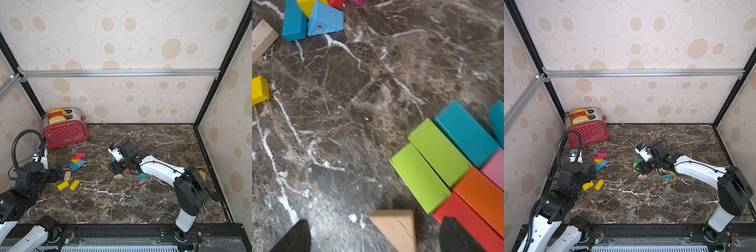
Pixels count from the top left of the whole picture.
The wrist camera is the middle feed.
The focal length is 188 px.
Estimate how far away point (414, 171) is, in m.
0.189
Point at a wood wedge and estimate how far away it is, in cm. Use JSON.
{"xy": [396, 230], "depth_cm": 16.8}
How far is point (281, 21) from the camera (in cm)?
29.4
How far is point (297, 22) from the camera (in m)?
0.266
